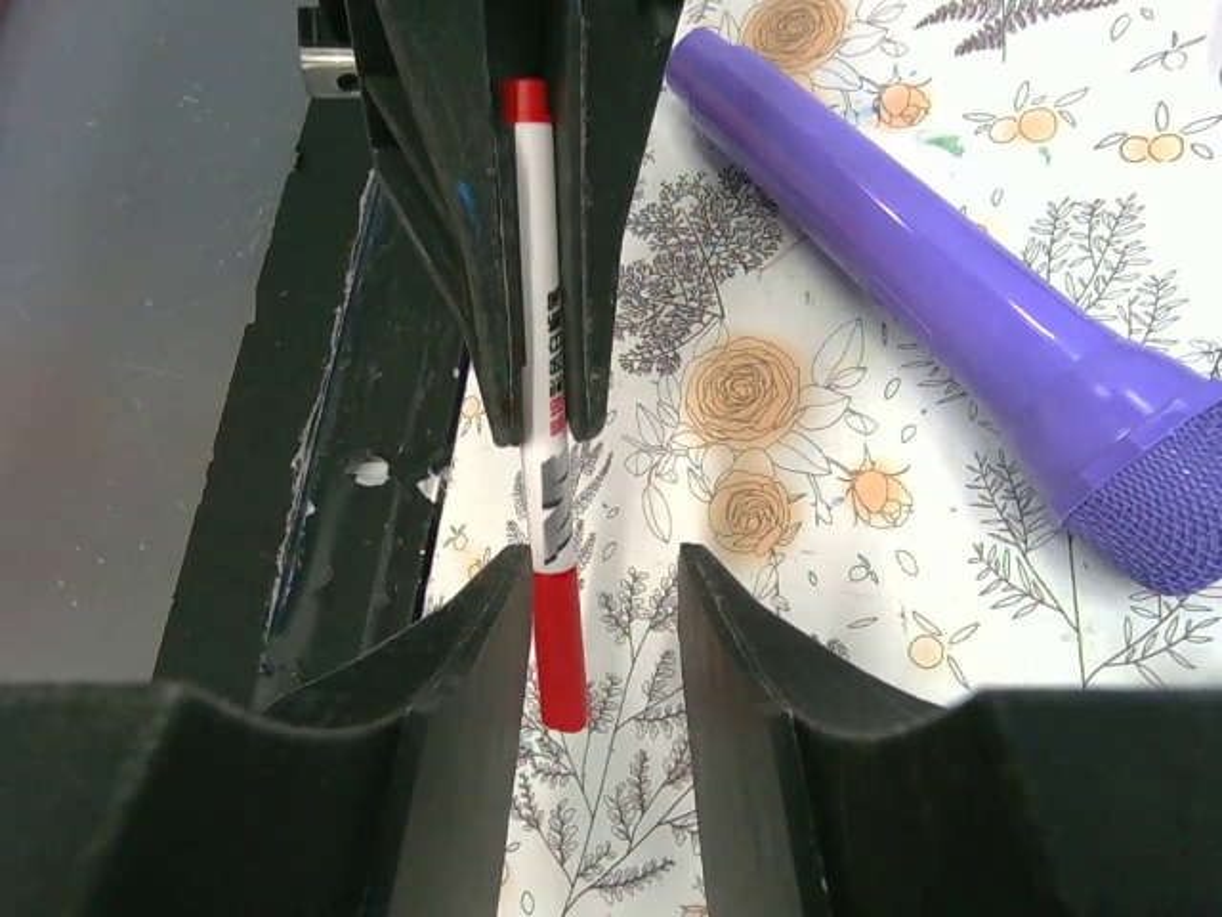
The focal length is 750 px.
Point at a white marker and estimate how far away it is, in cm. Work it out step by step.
Pixel: (545, 425)
Opposite edges: (524, 79), (564, 731)
Size in pixels = sqrt((564 - 524)^2 + (731 - 79)^2) = 653 px
Actual size ≈ 14.0 cm
Distance from the camera = focal length * actual size / size in pixels = 750 * 14.0 / 653 = 16.1 cm
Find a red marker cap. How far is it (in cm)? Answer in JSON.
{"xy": [524, 96], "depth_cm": 13.6}
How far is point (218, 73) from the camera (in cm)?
40.8
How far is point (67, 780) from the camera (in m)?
0.03
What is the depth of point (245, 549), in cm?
30.6
